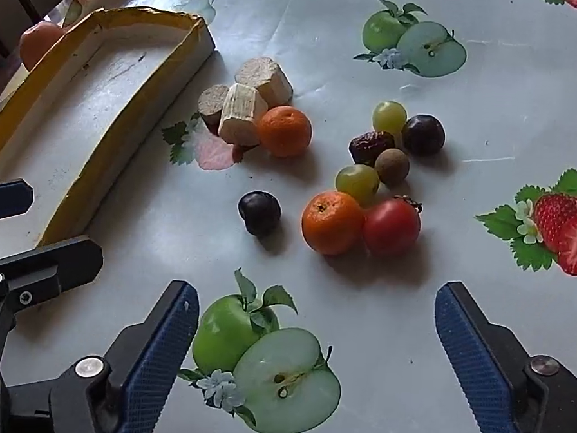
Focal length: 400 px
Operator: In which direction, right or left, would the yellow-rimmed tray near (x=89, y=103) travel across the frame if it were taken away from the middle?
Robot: left
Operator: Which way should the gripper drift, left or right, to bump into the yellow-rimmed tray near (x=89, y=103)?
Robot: left
